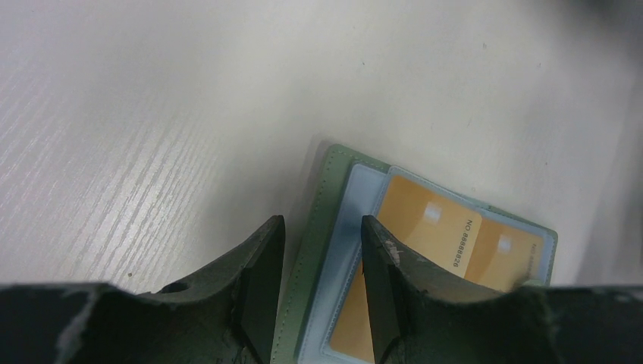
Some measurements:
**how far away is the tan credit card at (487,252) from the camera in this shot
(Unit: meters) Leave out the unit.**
0.175

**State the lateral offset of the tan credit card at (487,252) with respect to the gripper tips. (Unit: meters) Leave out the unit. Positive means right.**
0.089

